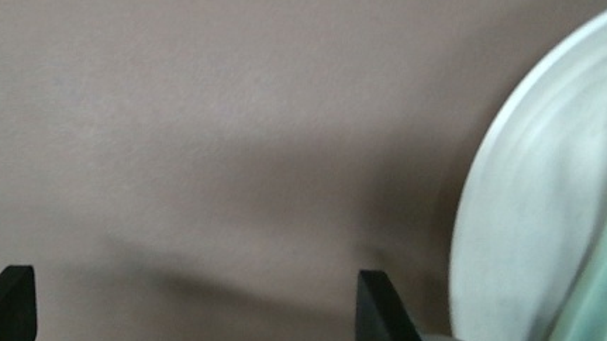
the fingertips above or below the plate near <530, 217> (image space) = below
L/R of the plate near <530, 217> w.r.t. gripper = right
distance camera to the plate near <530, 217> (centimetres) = 19
